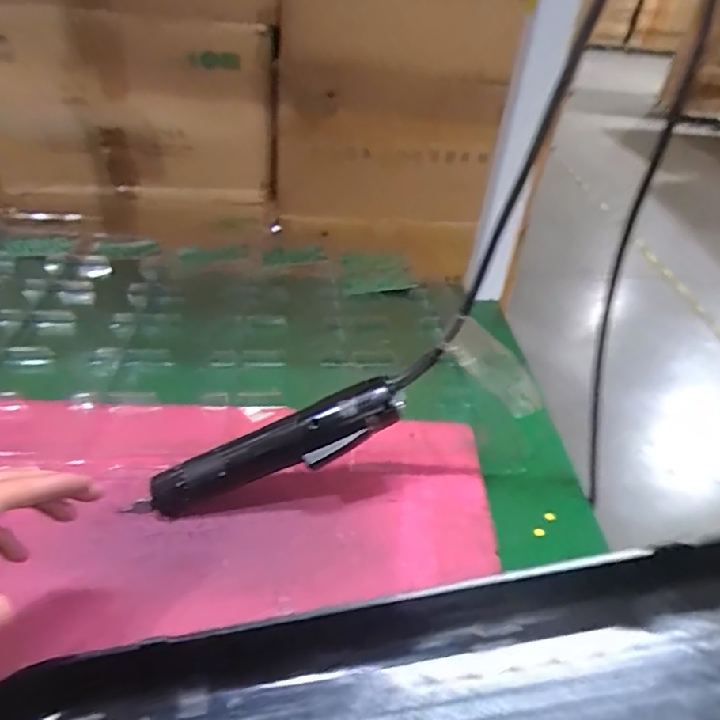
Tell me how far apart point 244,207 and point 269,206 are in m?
0.053

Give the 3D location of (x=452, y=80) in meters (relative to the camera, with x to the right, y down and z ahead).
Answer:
(0.170, -0.516, 1.023)

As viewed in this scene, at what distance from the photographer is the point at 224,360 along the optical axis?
57.7 centimetres

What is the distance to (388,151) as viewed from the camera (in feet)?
3.371

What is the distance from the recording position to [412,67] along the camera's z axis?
3.277 feet

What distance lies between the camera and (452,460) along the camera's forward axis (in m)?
0.495

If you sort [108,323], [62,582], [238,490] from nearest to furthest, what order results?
[62,582], [238,490], [108,323]

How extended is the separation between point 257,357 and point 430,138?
2.175 ft

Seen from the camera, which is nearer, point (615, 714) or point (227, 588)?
point (615, 714)

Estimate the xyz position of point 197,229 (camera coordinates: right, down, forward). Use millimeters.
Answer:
(-364, -291, 1239)

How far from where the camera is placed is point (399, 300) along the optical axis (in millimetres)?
719

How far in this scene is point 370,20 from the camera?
913mm

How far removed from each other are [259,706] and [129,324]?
0.466 m

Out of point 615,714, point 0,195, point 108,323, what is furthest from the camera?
point 0,195

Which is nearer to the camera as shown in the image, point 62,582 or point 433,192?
point 62,582

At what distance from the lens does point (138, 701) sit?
0.930 feet

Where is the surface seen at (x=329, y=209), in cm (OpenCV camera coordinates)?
(-6.2, -30.8, 113.1)

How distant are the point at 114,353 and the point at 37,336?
4.53 inches

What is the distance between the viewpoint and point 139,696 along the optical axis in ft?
0.930

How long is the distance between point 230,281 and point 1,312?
0.847 ft

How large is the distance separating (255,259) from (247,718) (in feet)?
1.936

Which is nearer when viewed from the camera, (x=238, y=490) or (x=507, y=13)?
(x=238, y=490)

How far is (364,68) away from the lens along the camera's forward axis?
0.967 meters
